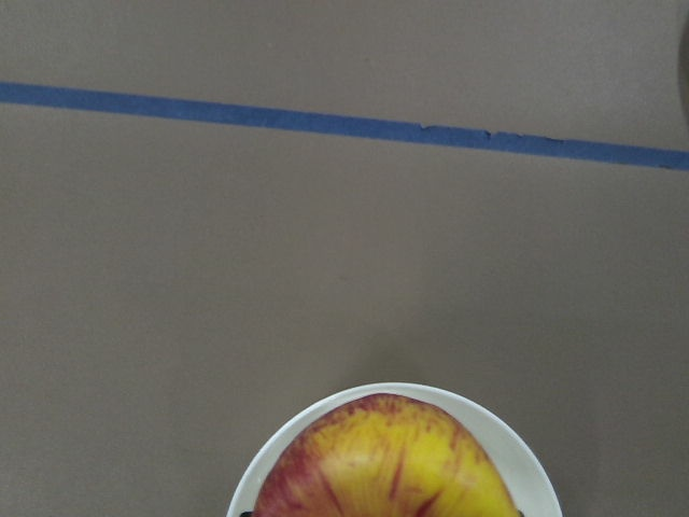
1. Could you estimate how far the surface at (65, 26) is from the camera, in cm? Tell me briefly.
The surface at (65, 26) is at a depth of 23.4 centimeters.
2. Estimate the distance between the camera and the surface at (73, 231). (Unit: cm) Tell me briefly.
The depth at the surface at (73, 231) is 22.5 centimeters.
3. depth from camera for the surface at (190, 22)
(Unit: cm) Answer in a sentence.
The camera is separated from the surface at (190, 22) by 23.8 centimeters.
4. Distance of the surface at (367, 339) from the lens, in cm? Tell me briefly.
The depth of the surface at (367, 339) is 22.7 centimeters.
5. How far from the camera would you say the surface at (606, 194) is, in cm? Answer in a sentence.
From the lens, the surface at (606, 194) is about 24.1 centimeters away.
